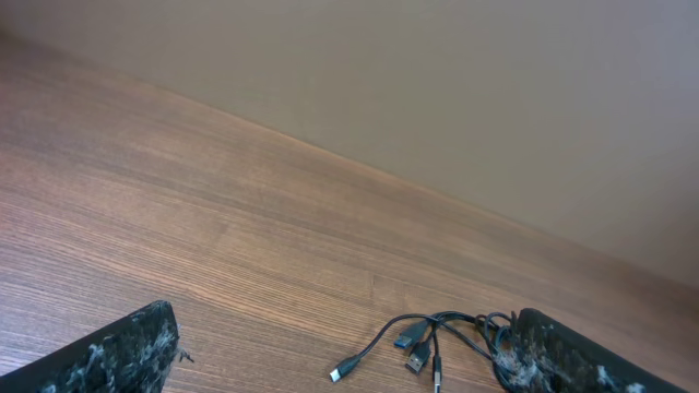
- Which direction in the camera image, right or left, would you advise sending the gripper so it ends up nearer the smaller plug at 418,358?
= right
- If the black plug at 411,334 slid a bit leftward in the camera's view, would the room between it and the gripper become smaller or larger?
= smaller
